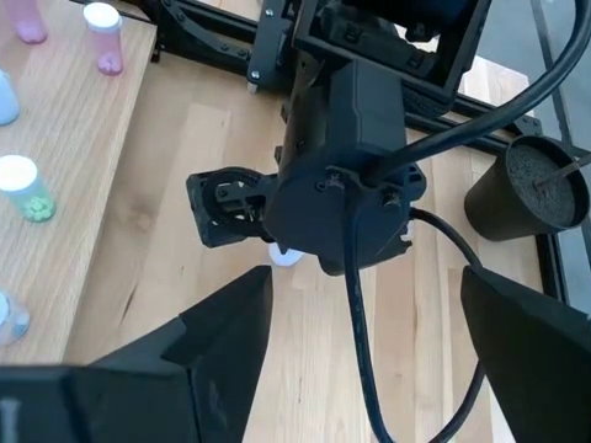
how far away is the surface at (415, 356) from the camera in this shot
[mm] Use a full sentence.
The distance between the camera and the surface at (415, 356) comes out to 416 millimetres.
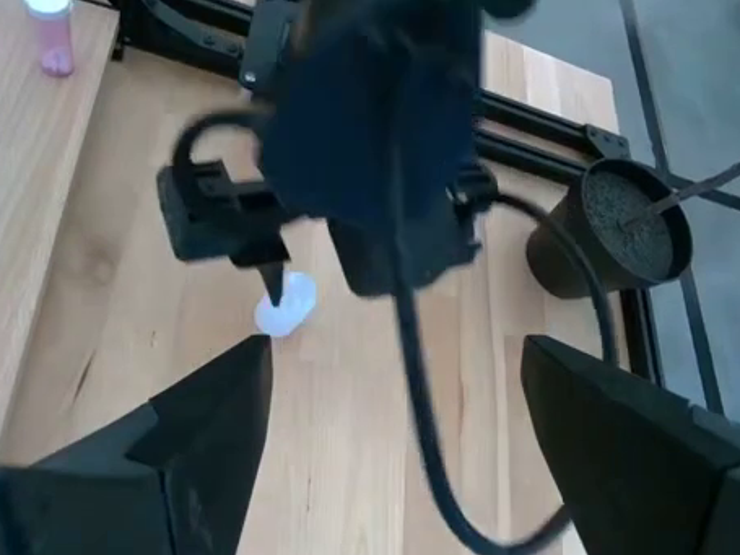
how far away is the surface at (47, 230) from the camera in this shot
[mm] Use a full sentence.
The distance between the camera and the surface at (47, 230) comes out to 325 millimetres.
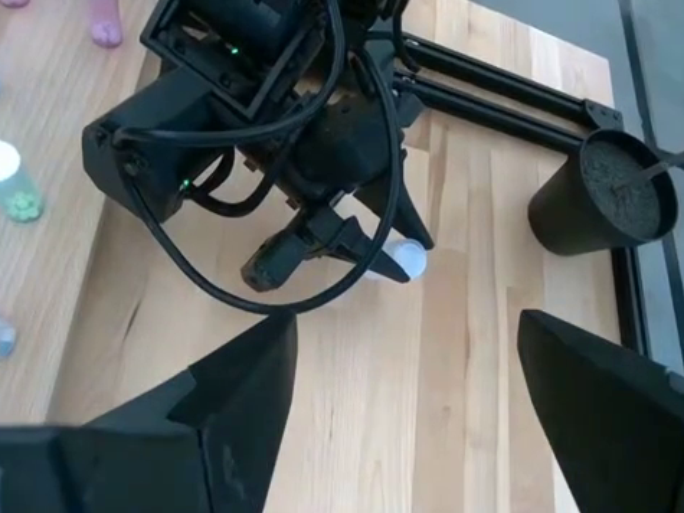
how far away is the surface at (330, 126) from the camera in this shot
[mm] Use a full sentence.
The distance between the camera and the surface at (330, 126) comes out to 269 millimetres.
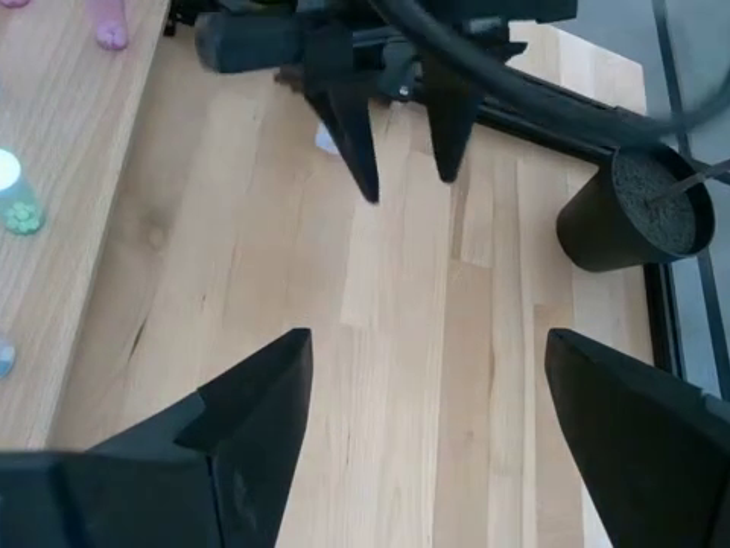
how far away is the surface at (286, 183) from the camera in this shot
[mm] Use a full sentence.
The distance between the camera and the surface at (286, 183) comes out to 434 millimetres.
